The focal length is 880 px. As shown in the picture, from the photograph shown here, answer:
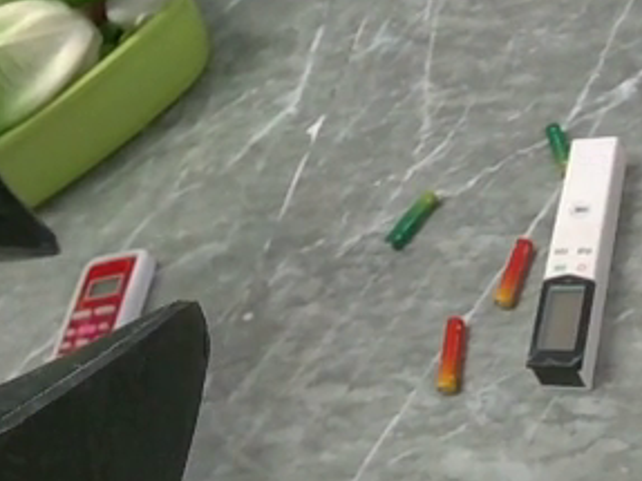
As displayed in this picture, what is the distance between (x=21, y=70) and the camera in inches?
26.85

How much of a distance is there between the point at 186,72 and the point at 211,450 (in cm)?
34.8

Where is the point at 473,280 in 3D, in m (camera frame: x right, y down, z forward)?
(0.089, 0.024, 0.510)

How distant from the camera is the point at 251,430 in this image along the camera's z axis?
523mm

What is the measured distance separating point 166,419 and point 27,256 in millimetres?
397

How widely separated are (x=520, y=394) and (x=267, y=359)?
0.167 meters

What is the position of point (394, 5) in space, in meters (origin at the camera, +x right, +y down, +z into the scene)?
(0.060, -0.191, 0.712)

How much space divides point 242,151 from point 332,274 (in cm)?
16.5

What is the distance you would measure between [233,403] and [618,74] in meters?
0.319

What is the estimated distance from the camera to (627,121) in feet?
1.725

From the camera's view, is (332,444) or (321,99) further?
(321,99)

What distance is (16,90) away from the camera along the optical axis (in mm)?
684

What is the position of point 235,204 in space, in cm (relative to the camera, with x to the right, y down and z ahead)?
(-5.8, -2.6, 65.2)

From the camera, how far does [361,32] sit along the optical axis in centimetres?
71.1

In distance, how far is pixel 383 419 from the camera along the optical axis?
48.3 centimetres

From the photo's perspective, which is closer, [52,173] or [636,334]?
[636,334]

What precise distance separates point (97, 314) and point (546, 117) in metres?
0.326

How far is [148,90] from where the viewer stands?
733 millimetres

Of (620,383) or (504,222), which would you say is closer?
(620,383)

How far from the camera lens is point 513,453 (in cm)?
43.4

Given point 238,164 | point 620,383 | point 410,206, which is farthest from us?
point 238,164

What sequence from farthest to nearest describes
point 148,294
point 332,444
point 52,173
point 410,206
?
point 52,173
point 148,294
point 410,206
point 332,444

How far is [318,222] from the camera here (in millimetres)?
602
